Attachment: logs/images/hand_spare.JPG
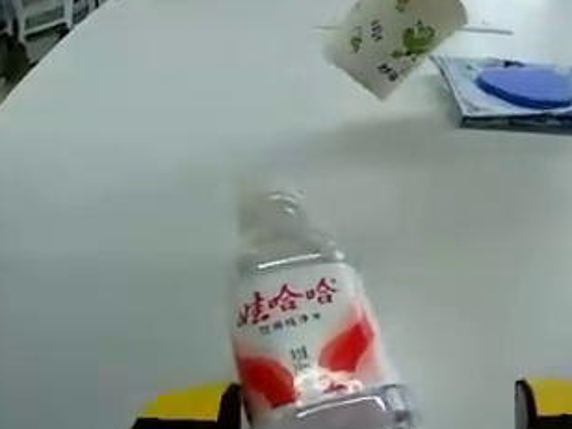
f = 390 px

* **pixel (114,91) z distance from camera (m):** 0.377
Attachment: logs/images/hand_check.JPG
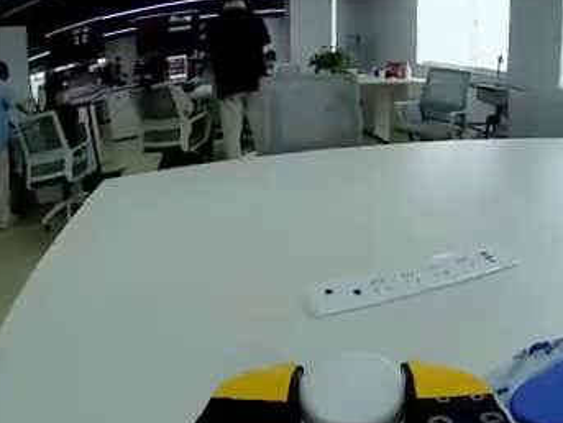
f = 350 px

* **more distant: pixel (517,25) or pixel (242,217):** pixel (517,25)
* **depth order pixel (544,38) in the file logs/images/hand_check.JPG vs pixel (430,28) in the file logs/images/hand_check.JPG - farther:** pixel (430,28) in the file logs/images/hand_check.JPG
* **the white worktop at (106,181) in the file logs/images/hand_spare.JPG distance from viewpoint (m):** 0.268
